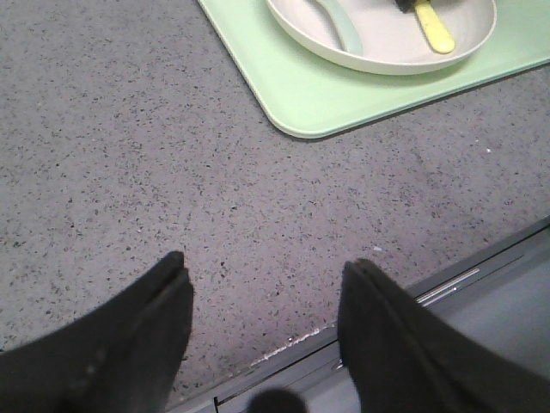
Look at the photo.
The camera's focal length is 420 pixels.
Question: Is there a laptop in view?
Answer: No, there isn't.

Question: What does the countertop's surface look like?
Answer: It is grey and speckled, like stone.

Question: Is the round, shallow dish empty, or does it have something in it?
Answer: It has something in it.

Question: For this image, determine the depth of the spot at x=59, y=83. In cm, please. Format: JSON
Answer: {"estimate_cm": 34.1}

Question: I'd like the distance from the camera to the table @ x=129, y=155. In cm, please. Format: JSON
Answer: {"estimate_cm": 30.8}

